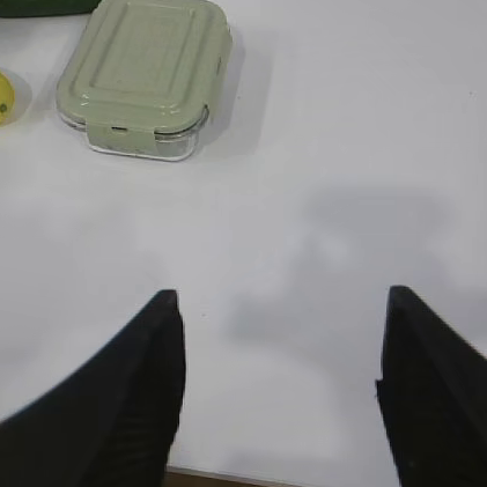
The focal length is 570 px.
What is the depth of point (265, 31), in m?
0.52
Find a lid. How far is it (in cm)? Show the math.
Position in the image: (142, 75)
Endpoints: (74, 53), (220, 90)
Apparent size = sqrt((220 - 74)^2 + (90 - 53)^2) = 151 px
Physical size: about 10.6 cm
Distance from the camera = focal length * physical size / apparent size = 570 * 10.6 / 151 = 40.0 cm
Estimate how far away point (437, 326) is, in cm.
9.8
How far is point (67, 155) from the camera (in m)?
0.43
